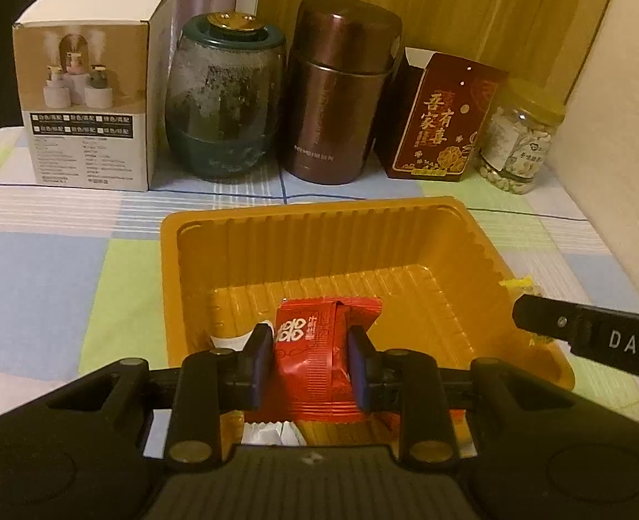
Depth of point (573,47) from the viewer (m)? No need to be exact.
0.49
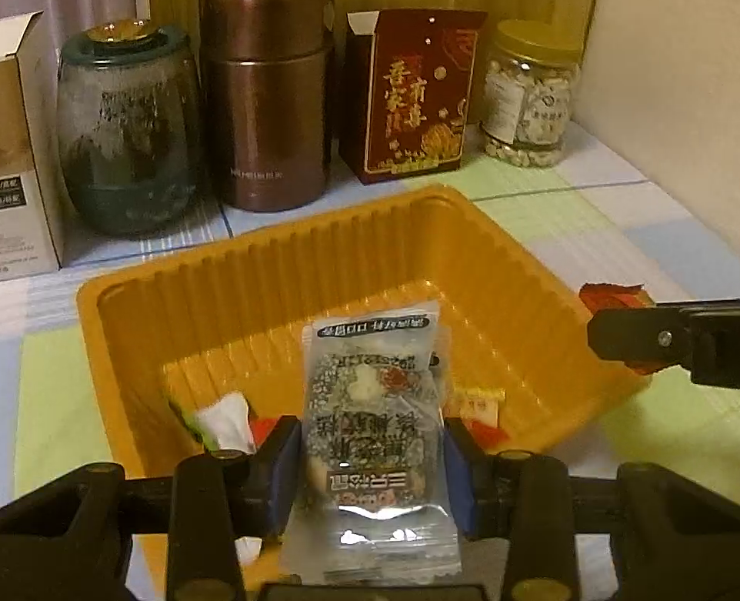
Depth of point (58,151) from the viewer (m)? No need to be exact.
0.43
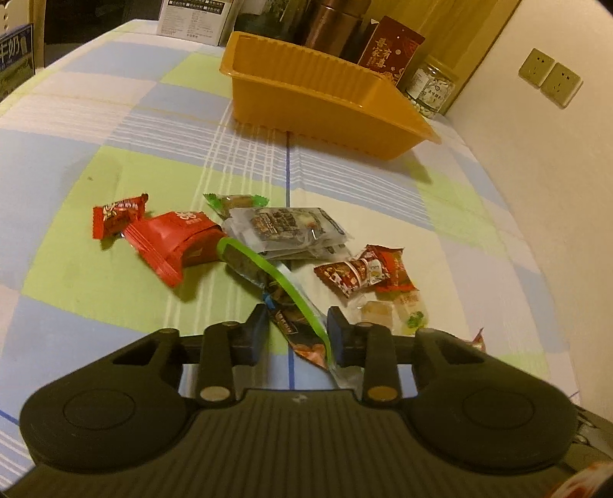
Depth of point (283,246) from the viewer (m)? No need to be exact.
0.18
